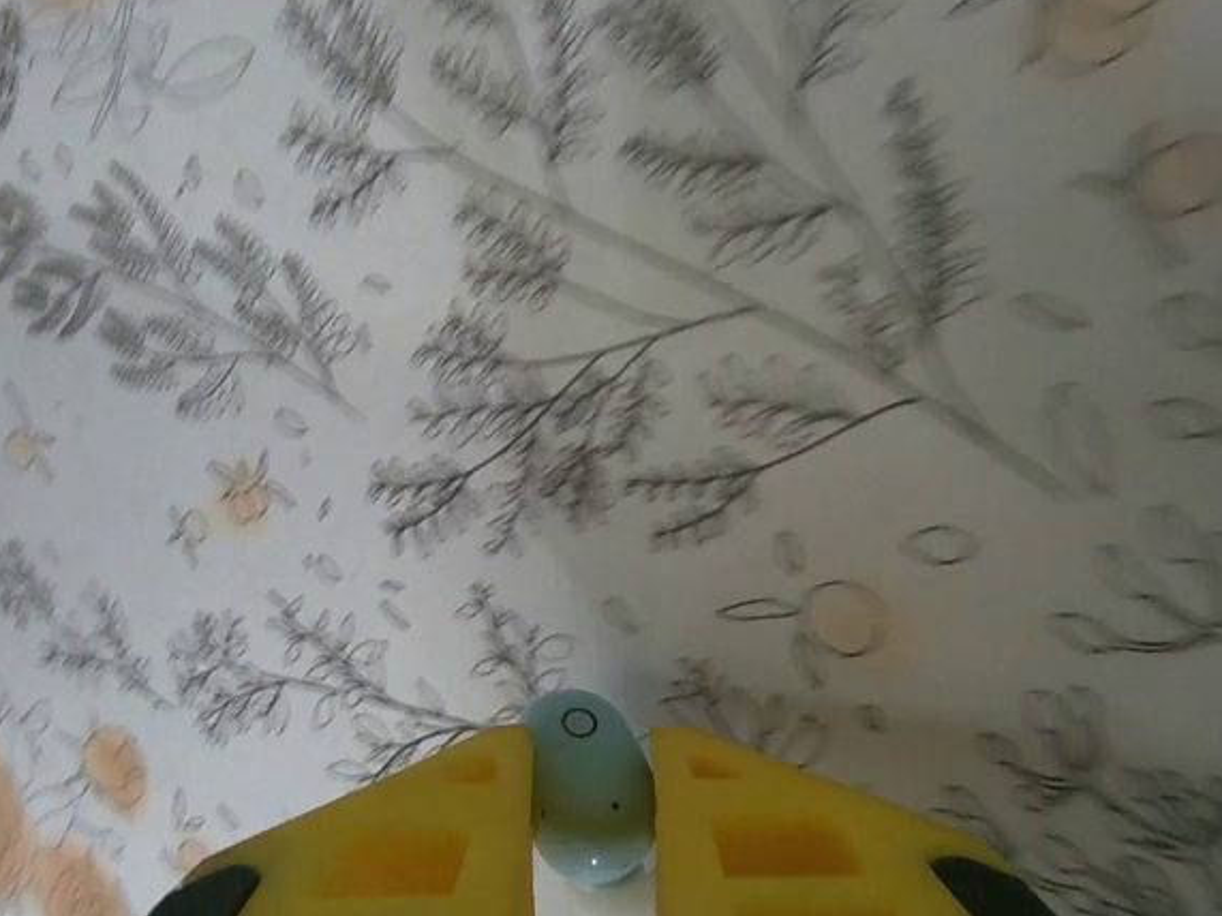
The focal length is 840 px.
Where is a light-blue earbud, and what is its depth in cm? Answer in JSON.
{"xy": [587, 771], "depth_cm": 9.4}
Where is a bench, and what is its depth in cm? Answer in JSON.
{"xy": [533, 262], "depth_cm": 10.8}
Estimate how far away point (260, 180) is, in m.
0.129
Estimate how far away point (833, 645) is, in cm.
9.6
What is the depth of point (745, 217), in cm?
9.5
